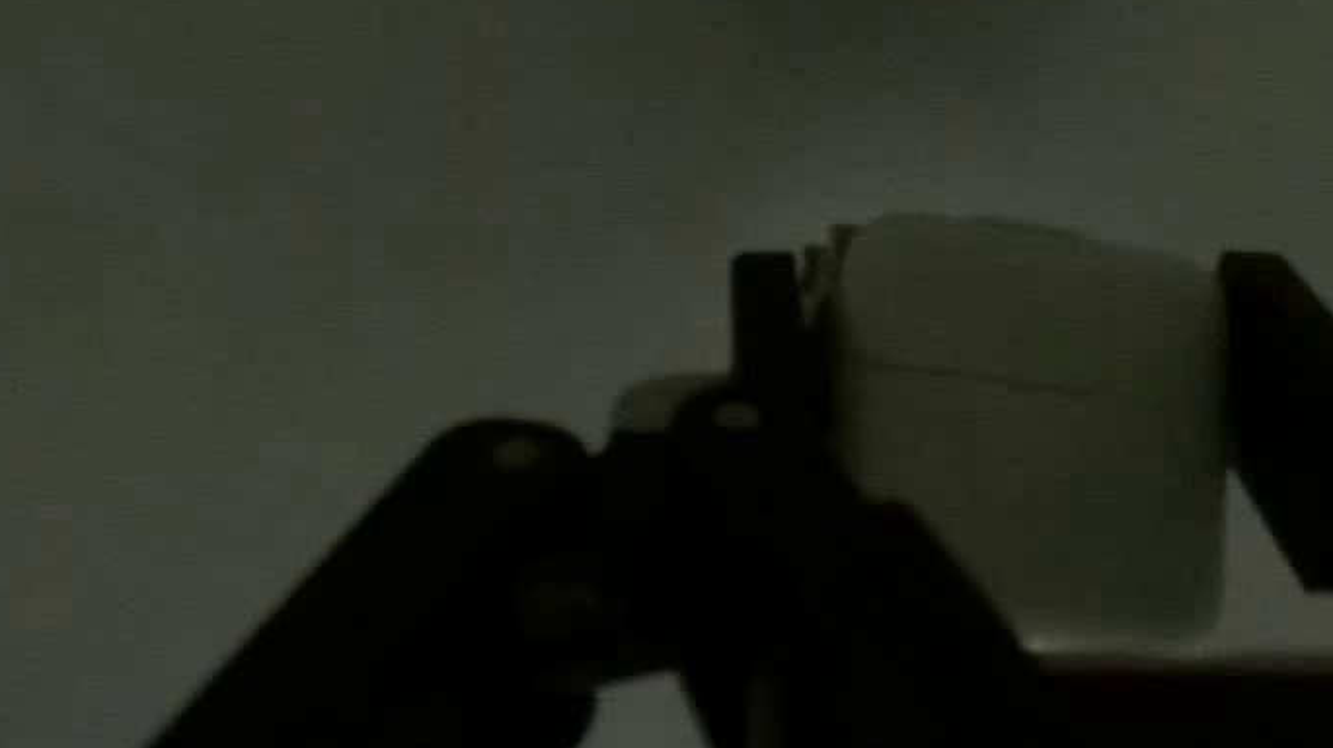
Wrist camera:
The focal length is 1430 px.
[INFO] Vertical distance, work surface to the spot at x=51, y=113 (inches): 0.0
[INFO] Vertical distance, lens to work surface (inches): 6.8
